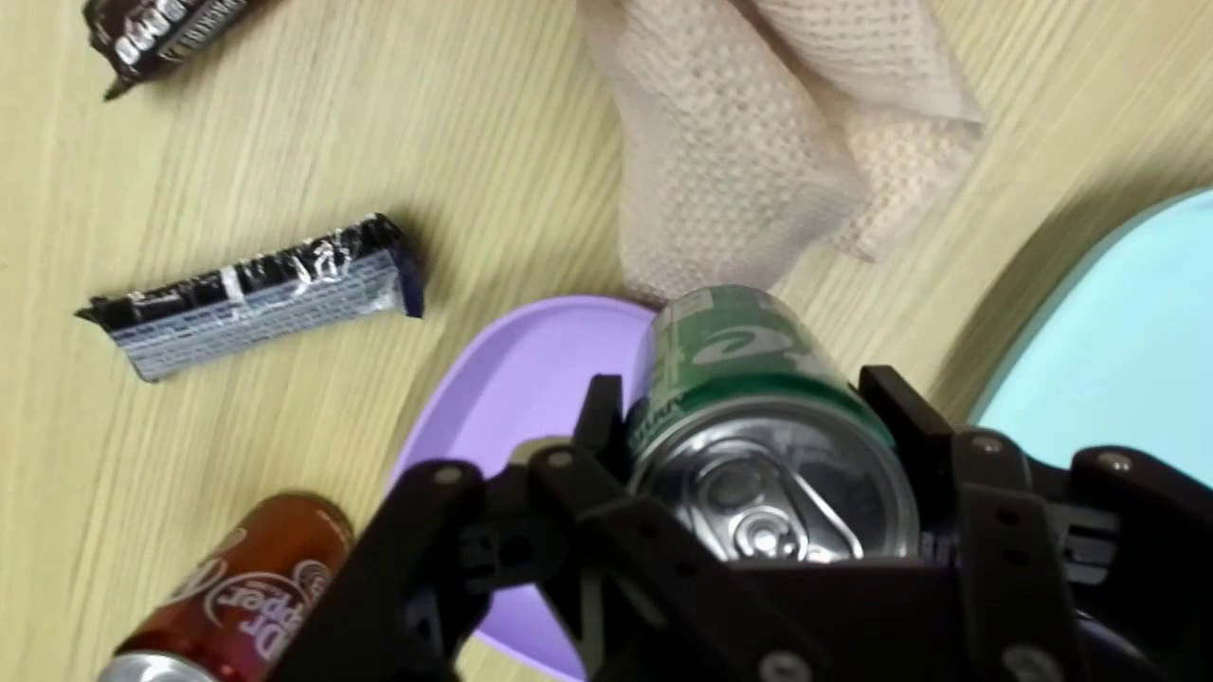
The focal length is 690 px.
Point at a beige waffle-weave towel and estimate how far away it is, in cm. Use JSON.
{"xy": [802, 115], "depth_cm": 20.0}
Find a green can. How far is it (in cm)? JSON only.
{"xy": [760, 443], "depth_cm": 12.8}
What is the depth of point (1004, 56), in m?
0.254
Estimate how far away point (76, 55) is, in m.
0.281
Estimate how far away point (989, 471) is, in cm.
11.4
